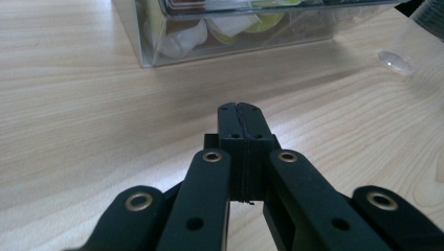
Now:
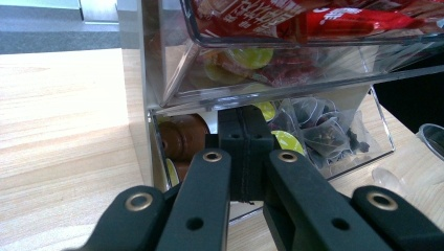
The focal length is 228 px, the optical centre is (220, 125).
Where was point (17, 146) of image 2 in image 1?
out of view
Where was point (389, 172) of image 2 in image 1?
[396, 55]
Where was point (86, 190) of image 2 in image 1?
[64, 40]
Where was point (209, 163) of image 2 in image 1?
on the gripper
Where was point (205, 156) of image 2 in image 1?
on the gripper
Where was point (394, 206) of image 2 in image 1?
on the gripper
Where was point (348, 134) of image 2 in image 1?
out of view
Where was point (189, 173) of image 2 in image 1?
on the gripper
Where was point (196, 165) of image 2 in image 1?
on the gripper
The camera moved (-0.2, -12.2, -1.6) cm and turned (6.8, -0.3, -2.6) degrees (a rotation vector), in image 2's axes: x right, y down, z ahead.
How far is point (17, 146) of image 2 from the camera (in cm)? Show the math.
Match in image 1: out of view, so can't triangulate
Depth ~ 23.5 cm
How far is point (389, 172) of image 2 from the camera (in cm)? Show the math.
Match in image 1: (396, 55)
Lens distortion: small
Without the rotation = (396, 55) rotated by (-6.8, 0.3, 2.6) degrees = (396, 91)
Parallax in y = 91 - 172 = -81 px
Pixels from centre = 91 - 125 = -34 px
Depth = (focal length * move down - pixels from centre * move ahead) / parallax = (228 * (-12.2) - (-34) * (-1.6)) / (-81) = (-2781.6 - 54.4) / (-81) = -2836 / (-81) = 35.0 cm
